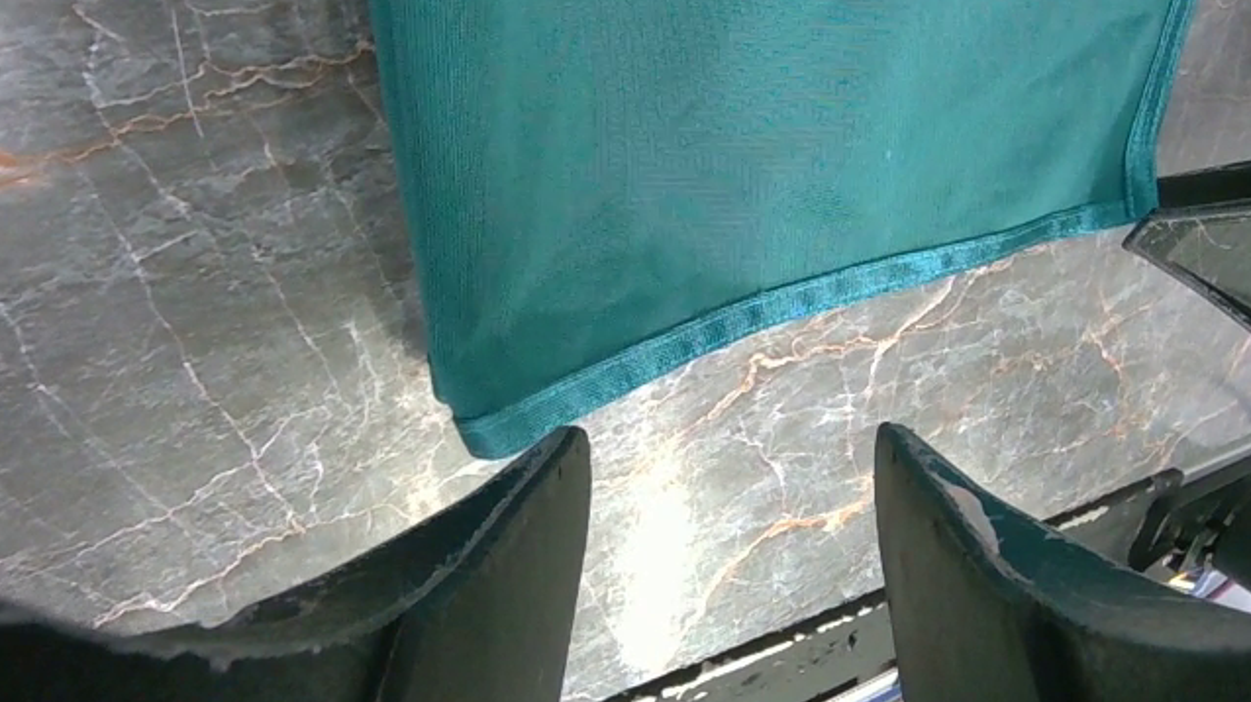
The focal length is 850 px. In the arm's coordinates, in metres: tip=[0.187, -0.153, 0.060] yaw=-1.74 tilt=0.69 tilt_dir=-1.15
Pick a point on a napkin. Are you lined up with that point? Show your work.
Napkin: at (759, 118)
Spot straight below the gripper: (609, 335)
Offset right in the picture ≈ 0.043 m
Offset up in the picture ≈ 0.039 m
Picture right, in the arm's axes = (cos(yaw), sin(yaw)) = (cos(-1.74), sin(-1.74)) = (-0.168, -0.986)
Picture up, in the arm's axes = (-sin(yaw), cos(yaw)) = (0.986, -0.168)
Move = offset right × picture right + offset up × picture up = 0.043 × (-0.168, -0.986) + 0.039 × (0.986, -0.168) = (0.031, -0.049) m
Target = tip + move = (0.187, -0.153) + (0.031, -0.049) = (0.218, -0.202) m
Distance to move = √(0.031² + (-0.049)²) = 0.058 m
Lined up (within 0.02 m)? 0.058 ≥ 0.02, so no
